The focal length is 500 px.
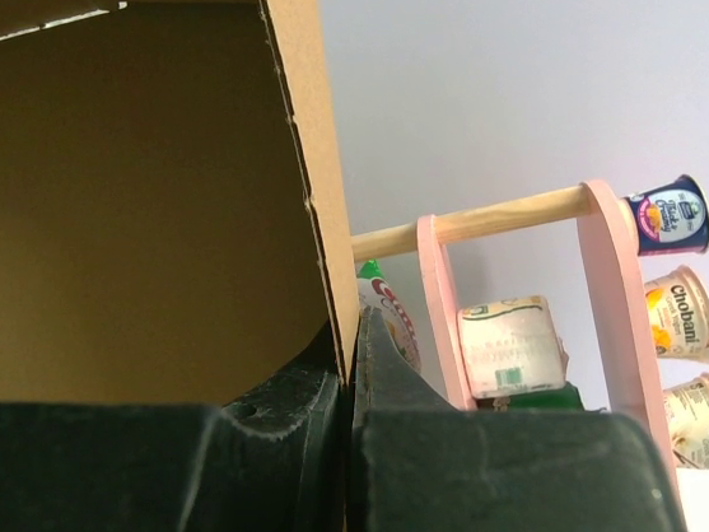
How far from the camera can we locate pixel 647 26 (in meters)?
0.521

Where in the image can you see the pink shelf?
(620, 297)

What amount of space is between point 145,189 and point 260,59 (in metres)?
0.057

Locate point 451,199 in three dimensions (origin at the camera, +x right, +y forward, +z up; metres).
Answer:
(0.126, 0.647, 0.087)

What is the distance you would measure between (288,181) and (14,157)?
0.099 meters

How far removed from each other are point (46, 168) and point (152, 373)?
8.0cm

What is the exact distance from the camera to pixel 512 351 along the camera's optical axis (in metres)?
0.499

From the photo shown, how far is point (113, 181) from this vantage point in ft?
0.561

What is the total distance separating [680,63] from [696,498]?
1.706ft

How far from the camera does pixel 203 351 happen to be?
0.555 feet

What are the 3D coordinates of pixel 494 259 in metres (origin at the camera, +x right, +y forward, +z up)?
(0.191, 0.676, 0.010)

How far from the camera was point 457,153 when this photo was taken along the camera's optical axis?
2.024ft

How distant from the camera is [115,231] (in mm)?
172

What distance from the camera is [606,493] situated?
0.098 ft

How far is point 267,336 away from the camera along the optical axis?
6.47 inches

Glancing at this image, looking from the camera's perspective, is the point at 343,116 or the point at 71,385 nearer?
the point at 71,385

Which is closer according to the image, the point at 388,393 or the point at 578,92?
the point at 388,393

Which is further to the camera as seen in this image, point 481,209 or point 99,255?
point 481,209
